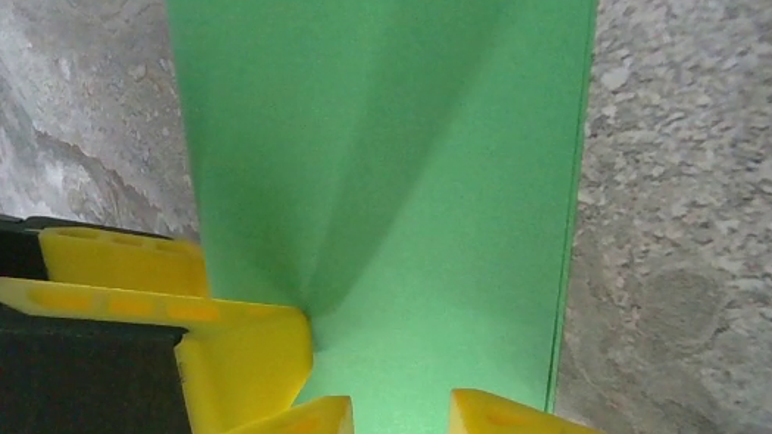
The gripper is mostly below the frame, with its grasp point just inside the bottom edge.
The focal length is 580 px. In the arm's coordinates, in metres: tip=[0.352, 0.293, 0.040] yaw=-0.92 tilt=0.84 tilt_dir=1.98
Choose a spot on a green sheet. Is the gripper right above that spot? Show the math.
Green sheet: at (383, 9)
Spot straight below the gripper: (482, 372)
Offset right in the image ≈ -0.020 m
Offset up in the image ≈ 0.065 m
Image right, in the arm's axes = (cos(yaw), sin(yaw)) = (cos(-0.92), sin(-0.92)) = (0.606, -0.796)
Image up, in the arm's axes = (-sin(yaw), cos(yaw)) = (0.796, 0.606)
Move = offset right × image right + offset up × image up = -0.020 × (0.606, -0.796) + 0.065 × (0.796, 0.606) = (0.040, 0.055) m
Target = tip + move = (0.352, 0.293) + (0.040, 0.055) = (0.392, 0.348) m
Length of the move = √(0.040² + 0.055²) = 0.068 m
Lined up (within 0.02 m)? 0.068 ≥ 0.02, so no
